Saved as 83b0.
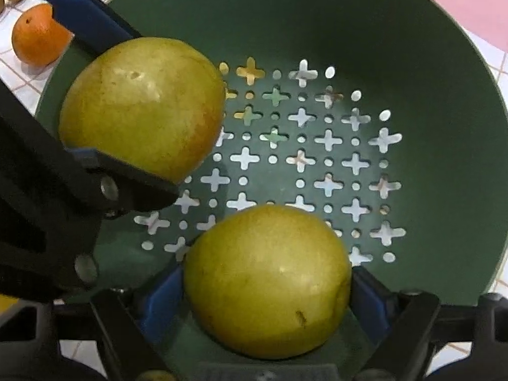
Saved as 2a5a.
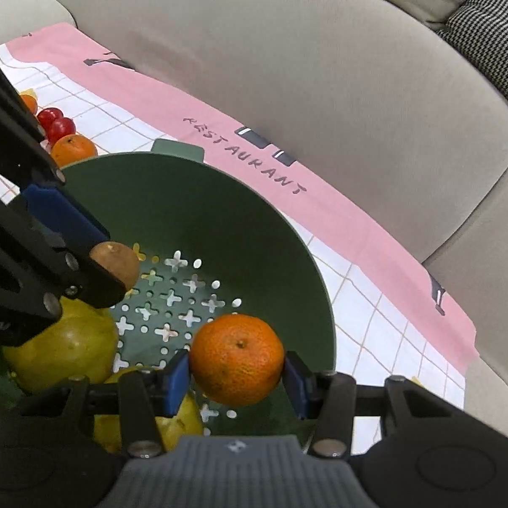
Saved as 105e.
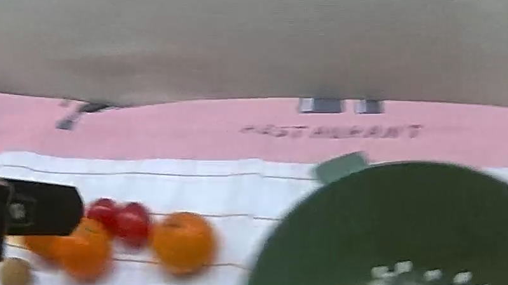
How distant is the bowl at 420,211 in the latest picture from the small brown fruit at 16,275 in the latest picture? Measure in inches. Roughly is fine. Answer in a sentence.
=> The straight-line distance between the small brown fruit at 16,275 in the latest picture and the bowl at 420,211 in the latest picture is 11 in.
